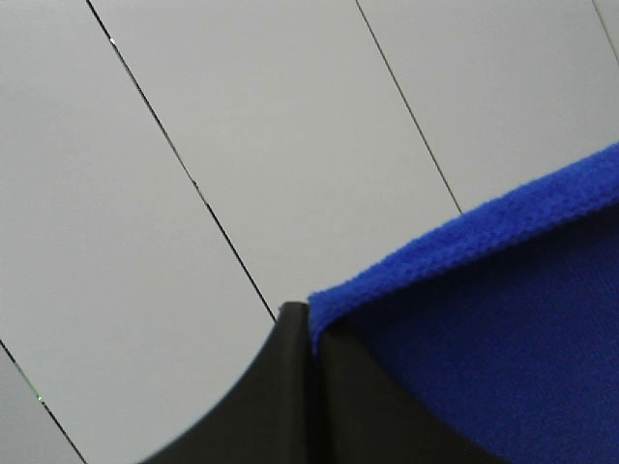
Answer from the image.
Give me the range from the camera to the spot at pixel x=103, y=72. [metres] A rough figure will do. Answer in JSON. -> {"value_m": 0.71}
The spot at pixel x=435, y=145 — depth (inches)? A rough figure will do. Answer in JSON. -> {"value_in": 33}
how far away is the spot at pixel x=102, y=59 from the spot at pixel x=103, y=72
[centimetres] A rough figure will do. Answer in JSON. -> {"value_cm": 2}
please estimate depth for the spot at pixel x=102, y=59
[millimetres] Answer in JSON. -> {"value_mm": 708}
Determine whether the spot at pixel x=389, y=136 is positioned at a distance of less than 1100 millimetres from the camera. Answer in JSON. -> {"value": true}
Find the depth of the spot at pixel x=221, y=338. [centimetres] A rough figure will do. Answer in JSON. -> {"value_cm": 80}
